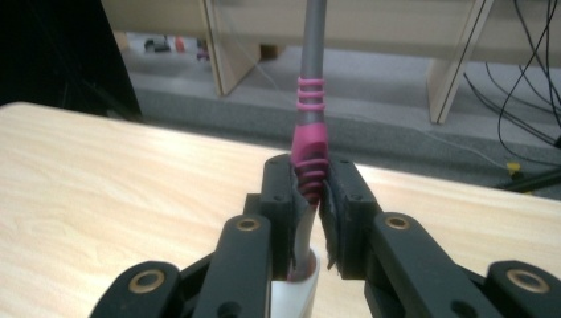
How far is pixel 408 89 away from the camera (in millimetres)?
1701

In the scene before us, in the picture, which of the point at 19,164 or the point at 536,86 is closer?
the point at 19,164

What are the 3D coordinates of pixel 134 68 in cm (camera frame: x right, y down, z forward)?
(-104.3, -64.9, 204.8)

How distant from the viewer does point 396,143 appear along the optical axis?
53.47 inches

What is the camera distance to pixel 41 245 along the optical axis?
0.824 ft

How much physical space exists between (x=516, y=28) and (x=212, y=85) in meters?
1.495

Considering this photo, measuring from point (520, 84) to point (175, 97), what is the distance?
2027 millimetres

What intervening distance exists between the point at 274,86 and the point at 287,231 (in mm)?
1733

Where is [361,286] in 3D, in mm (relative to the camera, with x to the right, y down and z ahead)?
(60, 94, 211)

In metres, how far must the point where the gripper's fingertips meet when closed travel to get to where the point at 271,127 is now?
1.406

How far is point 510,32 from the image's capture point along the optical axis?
107.1 centimetres

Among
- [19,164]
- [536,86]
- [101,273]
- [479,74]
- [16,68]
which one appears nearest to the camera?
[101,273]

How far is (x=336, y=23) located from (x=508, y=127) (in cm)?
97.9

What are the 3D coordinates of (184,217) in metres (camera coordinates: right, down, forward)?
(-0.089, 0.055, 0.267)

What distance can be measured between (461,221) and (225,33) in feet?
4.796

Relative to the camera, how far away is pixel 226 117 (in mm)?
1574

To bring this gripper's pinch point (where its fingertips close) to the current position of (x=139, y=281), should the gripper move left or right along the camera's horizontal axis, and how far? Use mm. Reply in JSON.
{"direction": "left", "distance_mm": 36}

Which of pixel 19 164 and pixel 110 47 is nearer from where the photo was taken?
pixel 19 164

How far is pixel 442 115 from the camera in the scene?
1.409 metres

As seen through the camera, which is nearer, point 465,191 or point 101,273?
point 101,273

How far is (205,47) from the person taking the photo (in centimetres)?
215.1

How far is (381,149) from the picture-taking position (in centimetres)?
134.0

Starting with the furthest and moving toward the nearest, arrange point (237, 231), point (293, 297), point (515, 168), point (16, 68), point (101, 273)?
1. point (515, 168)
2. point (16, 68)
3. point (101, 273)
4. point (293, 297)
5. point (237, 231)

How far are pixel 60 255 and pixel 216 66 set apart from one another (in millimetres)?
1459

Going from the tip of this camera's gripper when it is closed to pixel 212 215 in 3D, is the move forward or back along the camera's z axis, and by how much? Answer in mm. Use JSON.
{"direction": "forward", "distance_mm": 156}

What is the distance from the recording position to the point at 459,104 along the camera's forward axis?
61.16 inches

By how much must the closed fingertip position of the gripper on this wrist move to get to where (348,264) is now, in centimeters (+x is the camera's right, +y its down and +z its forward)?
(1.0, 2.2, -3.4)
